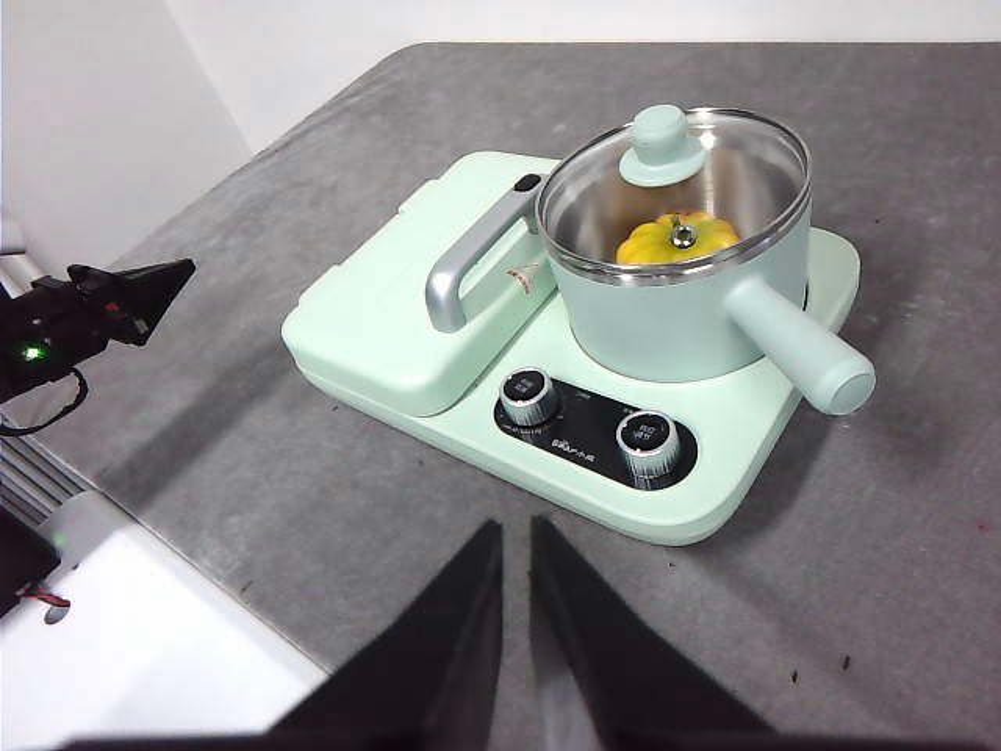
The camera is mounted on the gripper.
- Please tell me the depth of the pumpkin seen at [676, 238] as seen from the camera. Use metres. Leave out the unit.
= 0.414
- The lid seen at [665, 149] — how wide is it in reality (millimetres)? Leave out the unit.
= 100
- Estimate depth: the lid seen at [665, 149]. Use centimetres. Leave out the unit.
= 38.7
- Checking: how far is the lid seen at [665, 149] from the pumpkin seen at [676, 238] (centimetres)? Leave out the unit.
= 5.3
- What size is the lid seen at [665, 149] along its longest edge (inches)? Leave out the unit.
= 6.1
